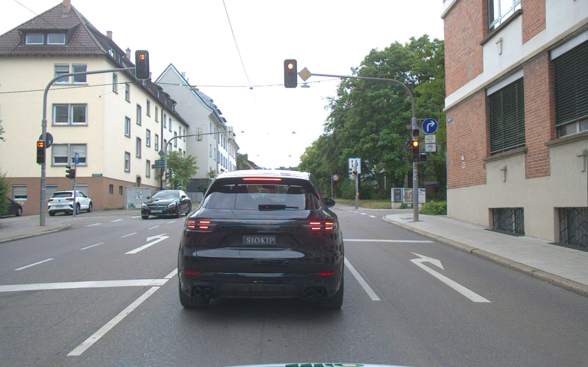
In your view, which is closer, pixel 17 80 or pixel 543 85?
pixel 543 85

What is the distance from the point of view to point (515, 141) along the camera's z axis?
14654 mm

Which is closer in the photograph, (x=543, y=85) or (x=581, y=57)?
(x=581, y=57)

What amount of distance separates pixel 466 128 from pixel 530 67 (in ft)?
15.9

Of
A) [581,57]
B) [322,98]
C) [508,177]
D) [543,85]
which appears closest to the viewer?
[581,57]

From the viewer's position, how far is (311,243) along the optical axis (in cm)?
537

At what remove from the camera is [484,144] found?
16.4 meters

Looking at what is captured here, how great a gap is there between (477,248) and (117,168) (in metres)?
34.0

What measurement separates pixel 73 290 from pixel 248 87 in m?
21.7

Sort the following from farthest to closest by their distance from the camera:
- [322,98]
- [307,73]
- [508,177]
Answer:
[322,98]
[307,73]
[508,177]

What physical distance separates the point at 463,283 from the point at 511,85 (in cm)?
1105

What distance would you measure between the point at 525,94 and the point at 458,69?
17.9 ft

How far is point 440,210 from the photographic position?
22507 mm

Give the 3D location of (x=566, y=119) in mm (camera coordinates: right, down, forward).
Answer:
(6428, -1398, 11880)

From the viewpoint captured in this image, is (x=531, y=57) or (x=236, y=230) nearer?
(x=236, y=230)

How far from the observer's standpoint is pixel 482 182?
54.4 ft

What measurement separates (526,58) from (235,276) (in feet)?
37.4

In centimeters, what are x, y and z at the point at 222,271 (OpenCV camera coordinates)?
(-81, 92, 525)

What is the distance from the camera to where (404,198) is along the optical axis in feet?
121

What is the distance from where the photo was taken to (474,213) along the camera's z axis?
17248 mm

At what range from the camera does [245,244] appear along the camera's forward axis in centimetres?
531

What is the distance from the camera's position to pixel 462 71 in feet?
60.1

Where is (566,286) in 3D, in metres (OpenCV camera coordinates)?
(4.16, 1.58, 7.69)
